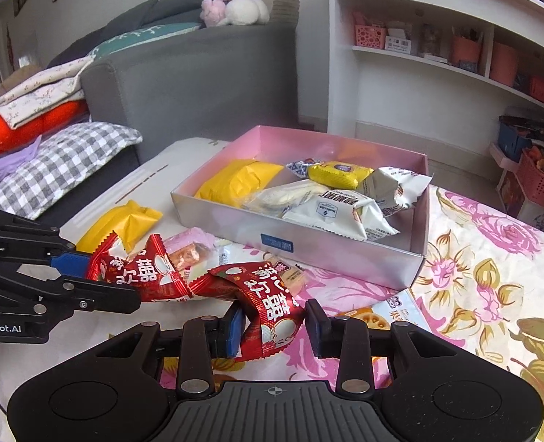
Question: Let me know how far beyond the spot at pixel <342, 378> the grey sofa at <187, 77> sits along the viewing direction. Tell me briefly.
Answer: The grey sofa at <187, 77> is 498 mm farther back.

Question: Determine whether the spot at pixel <253, 219> is located at a distance greater than 400 mm from the camera. (Y/N)
Answer: N

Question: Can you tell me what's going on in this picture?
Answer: A black robotic gripper is over a table with a floral cloth, near a red and white packet, with an open box of colourful packets behind it and a grey sofa in the background.

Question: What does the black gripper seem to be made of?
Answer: Probably hard plastic

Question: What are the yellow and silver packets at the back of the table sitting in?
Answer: They are in an open box that is pinkish inside.

Question: Is the spot at pixel <320, 43> less than 2000 mm from the camera? (Y/N)
Answer: Y

Question: need distance the spot at <393, 309> to the spot at pixel <313, 19>
Tell me briefly.
Answer: 1118 mm

